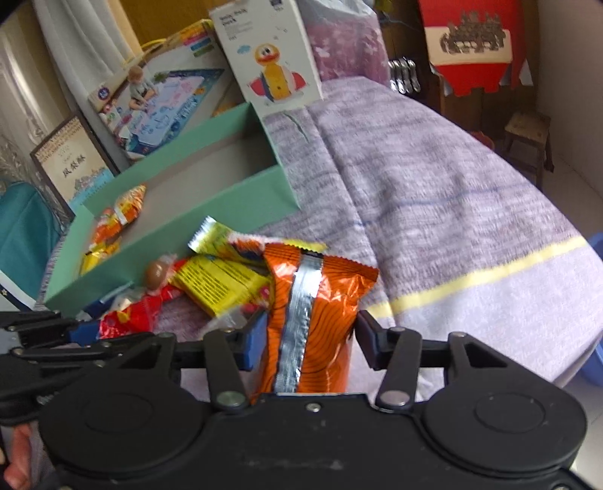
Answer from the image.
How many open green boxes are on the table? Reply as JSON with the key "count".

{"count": 1}

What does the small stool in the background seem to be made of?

Wood

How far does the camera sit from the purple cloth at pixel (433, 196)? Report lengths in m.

0.243

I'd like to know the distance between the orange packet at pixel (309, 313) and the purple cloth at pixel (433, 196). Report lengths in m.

0.182

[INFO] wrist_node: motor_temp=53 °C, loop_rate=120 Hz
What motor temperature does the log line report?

53 °C

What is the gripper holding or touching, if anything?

The gripper is holding a shiny orange packet with a silver strip down it.

